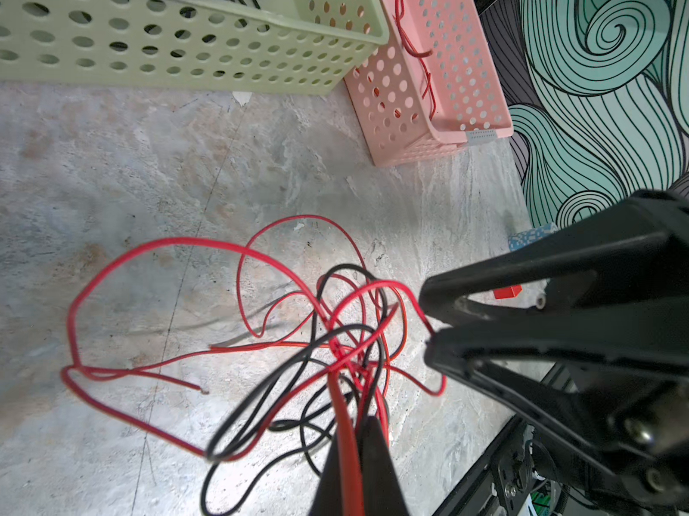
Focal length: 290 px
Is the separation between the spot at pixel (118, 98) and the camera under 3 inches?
No.

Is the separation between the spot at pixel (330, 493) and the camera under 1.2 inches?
No.

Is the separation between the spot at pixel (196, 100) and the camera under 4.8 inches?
No.

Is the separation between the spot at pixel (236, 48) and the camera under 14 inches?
Yes.

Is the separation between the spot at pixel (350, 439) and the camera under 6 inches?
Yes.

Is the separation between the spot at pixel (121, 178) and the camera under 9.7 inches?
Yes.

